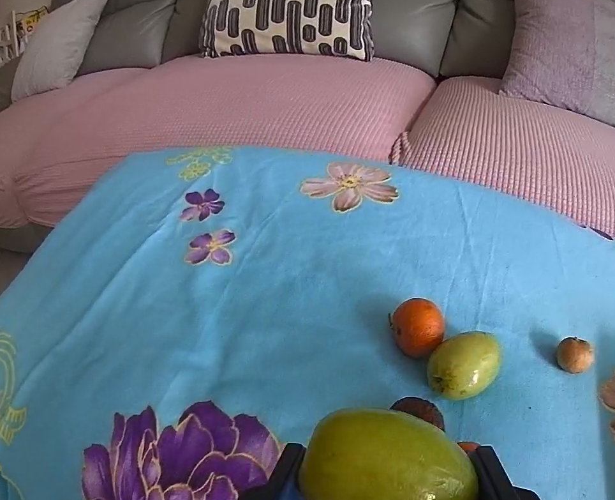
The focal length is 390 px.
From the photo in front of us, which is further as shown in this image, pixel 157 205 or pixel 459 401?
pixel 157 205

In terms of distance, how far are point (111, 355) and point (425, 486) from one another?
0.734 feet

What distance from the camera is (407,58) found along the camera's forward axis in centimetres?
82.2

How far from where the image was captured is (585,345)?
0.20 meters

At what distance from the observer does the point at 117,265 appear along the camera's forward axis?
29.7cm

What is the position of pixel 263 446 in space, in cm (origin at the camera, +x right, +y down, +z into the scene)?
(-2.6, 9.9, 18.4)

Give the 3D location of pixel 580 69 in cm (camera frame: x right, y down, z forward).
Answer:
(46.0, -37.3, 54.3)

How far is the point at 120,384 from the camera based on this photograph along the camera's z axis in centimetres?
21.5

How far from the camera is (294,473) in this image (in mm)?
91

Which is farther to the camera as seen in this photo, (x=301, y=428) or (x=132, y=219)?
(x=132, y=219)

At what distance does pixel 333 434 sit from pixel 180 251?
0.24m

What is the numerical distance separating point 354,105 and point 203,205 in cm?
30.5

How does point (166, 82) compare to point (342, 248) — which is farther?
point (166, 82)

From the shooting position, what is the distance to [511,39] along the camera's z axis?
70.4 centimetres

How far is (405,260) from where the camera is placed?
0.940 ft

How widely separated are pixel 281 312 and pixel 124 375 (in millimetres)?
111

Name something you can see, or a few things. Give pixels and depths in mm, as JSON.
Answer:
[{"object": "blue cloth", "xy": [263, 309], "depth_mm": 257}, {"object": "large green mango", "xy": [388, 478], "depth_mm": 79}]

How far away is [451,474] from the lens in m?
0.08
